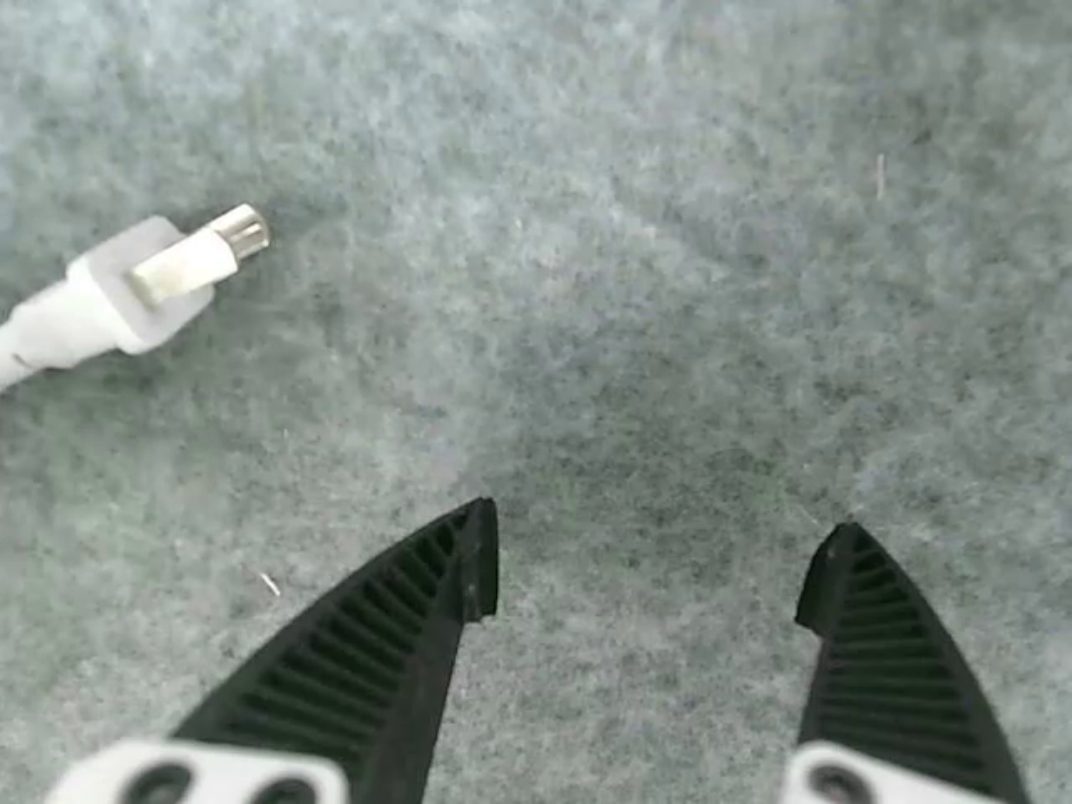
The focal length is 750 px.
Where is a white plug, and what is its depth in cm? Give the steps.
Location: (159, 277)
Opposite edges: (99, 243), (154, 347)
Size in pixels = √((154 - 99)² + (347 - 243)²) = 118 px
Actual size ≈ 1.6 cm
Distance = focal length × actual size / size in pixels = 750 × 1.6 / 118 = 10.2 cm
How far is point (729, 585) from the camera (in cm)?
13.6
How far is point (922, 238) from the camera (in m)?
0.125
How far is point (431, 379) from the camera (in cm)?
12.6
